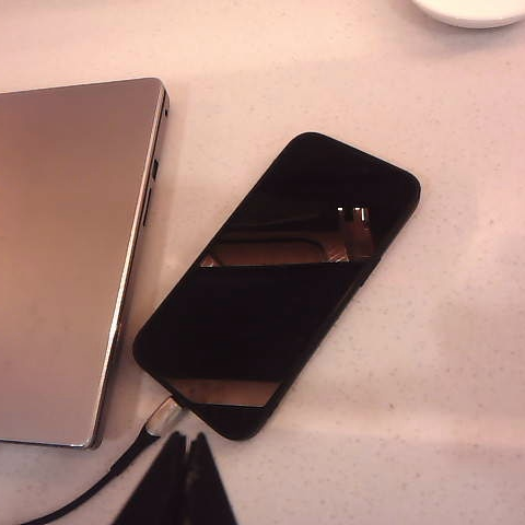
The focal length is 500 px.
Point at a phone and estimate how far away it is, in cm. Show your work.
Location: (277, 283)
Opposite edges: (182, 404), (365, 153)
Span in pixels = √((365 - 182)² + (404 - 153)²) = 311 px
Actual span ≈ 16.4 cm
Depth = focal length · actual span / span in pixels = 500 · 16.4 / 311 = 26.4 cm
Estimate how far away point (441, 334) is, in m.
0.236
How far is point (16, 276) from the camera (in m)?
0.279
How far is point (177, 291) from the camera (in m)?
0.266
